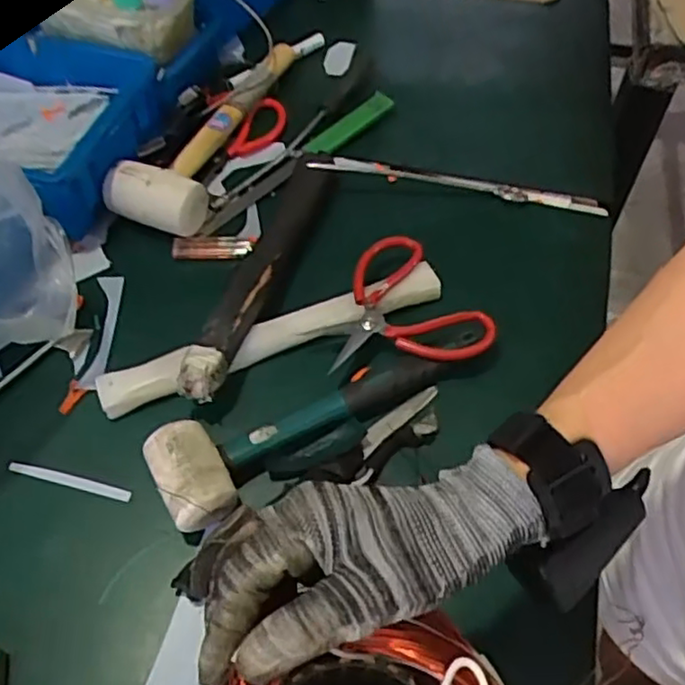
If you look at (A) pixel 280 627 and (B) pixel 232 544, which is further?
(B) pixel 232 544

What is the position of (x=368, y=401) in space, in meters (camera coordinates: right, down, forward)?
(0.020, 0.046, 0.527)

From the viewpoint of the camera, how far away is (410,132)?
0.743 m

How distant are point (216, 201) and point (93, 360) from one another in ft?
0.629

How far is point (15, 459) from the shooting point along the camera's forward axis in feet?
1.687

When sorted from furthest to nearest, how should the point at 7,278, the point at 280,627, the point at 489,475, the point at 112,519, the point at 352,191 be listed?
the point at 352,191 → the point at 7,278 → the point at 112,519 → the point at 489,475 → the point at 280,627

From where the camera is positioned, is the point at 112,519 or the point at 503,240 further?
the point at 503,240

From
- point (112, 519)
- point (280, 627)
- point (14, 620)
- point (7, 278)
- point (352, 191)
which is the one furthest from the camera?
point (352, 191)

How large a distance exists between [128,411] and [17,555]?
126 millimetres

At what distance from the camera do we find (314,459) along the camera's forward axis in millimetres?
514

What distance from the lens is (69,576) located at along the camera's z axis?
0.472 metres

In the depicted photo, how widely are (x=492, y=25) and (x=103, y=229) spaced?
0.545 metres

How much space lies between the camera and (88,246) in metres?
0.632

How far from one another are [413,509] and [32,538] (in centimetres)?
32.2

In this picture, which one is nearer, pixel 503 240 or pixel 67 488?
pixel 67 488

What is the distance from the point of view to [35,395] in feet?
1.784

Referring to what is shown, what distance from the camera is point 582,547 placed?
12.77 inches

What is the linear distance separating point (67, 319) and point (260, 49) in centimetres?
40.9

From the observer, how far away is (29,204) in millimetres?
495

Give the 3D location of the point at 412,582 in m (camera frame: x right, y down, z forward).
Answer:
(0.028, 0.098, 0.277)

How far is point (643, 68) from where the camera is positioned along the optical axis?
728mm

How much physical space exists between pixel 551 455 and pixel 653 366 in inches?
2.51

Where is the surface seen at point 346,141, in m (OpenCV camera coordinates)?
(0.004, -0.213, 0.717)
